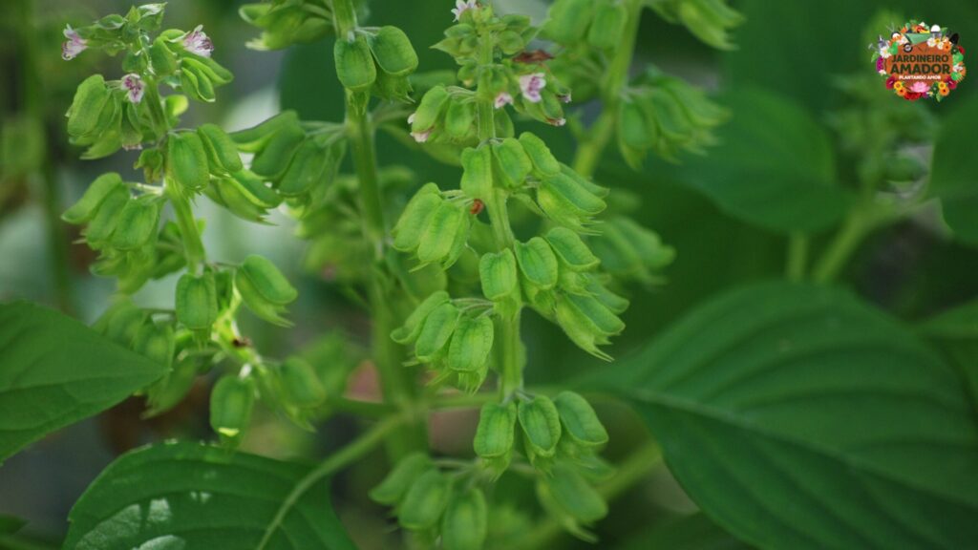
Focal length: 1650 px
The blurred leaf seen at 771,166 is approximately 27 mm in width.
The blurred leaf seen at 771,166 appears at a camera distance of 297 mm.
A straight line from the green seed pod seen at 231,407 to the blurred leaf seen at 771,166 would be 119 mm long.
